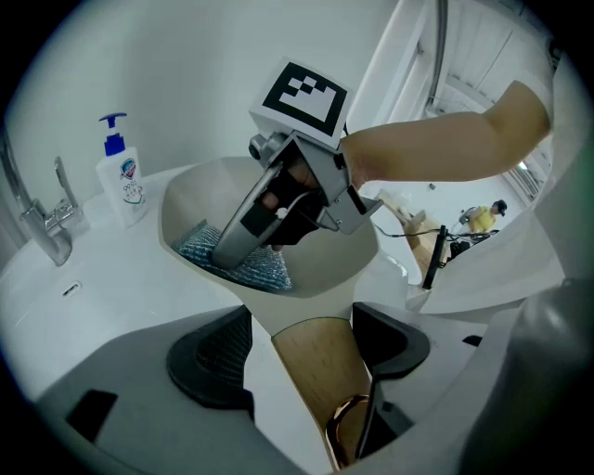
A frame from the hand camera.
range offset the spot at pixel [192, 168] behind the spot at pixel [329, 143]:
0.078 m
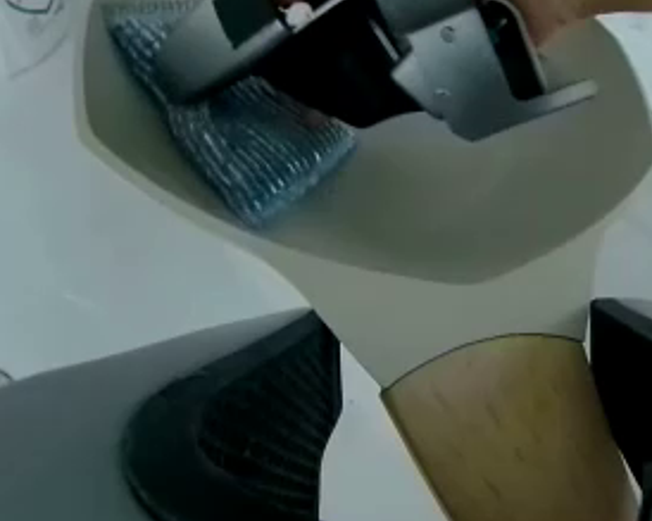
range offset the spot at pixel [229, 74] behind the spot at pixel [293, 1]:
0.026 m
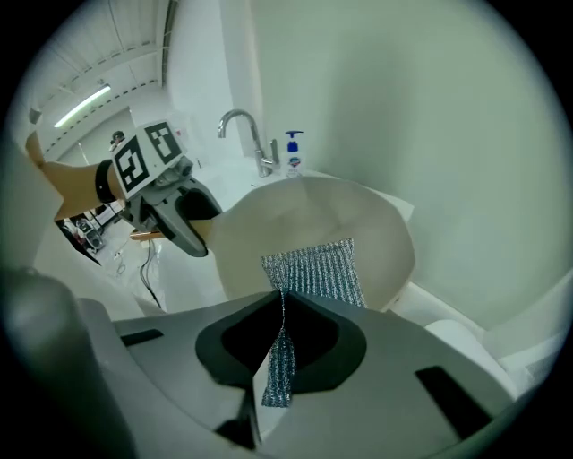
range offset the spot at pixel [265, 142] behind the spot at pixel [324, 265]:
0.569 m
